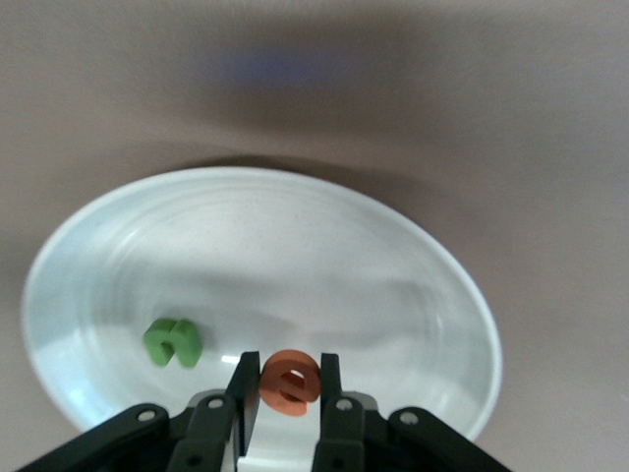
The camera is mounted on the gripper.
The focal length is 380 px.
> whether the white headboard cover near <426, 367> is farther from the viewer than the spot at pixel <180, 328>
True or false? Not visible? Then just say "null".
null
> Any idea how far the beige plate near <393, 256> is from the spot at pixel <145, 306>? Round it. Not visible? Then just say "null".
roughly 11 cm
> Could you tell me how far apart the spot at pixel <168, 55> and the spot at pixel <333, 172> really are? Round it.
Straight line: 7 cm.
